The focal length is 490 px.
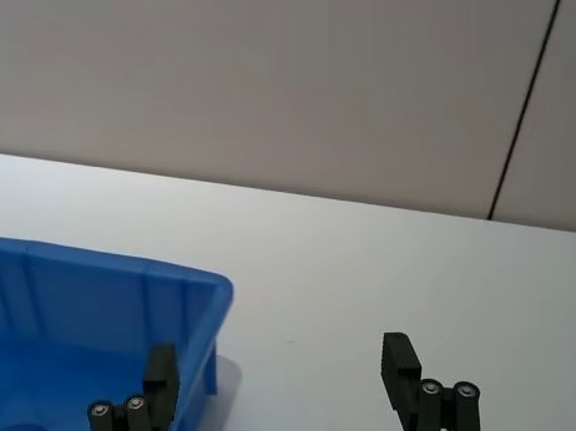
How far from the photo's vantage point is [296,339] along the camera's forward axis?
33.7 cm

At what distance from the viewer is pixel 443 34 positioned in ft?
1.420

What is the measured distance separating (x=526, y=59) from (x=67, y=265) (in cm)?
40.1

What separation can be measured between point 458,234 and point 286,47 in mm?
239

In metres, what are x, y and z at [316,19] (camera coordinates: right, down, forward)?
(0.025, -0.175, 0.443)

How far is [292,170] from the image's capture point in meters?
0.520

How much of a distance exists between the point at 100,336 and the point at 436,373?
0.709 ft

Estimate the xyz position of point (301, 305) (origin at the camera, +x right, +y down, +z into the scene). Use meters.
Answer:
(0.010, 0.068, 0.368)

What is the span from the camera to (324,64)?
0.461 m

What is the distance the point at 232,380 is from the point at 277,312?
72mm

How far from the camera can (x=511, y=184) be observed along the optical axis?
1.599 feet

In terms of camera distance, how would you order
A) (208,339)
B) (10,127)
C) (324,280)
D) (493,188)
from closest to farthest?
1. (208,339)
2. (324,280)
3. (493,188)
4. (10,127)

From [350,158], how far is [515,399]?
273 millimetres

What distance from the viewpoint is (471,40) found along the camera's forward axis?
1.415 ft

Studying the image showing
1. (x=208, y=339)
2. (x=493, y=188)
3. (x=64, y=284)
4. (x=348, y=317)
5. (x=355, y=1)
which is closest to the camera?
(x=208, y=339)

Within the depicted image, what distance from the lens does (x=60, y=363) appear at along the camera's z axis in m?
0.295

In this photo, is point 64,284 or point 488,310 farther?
point 488,310

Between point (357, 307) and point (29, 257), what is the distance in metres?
0.228

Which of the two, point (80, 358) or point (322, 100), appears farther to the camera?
point (322, 100)

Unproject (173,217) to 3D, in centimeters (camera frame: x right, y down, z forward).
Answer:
(-10.9, 0.2, 46.3)

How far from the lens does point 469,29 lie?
1.402 feet

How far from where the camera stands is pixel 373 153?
496 mm
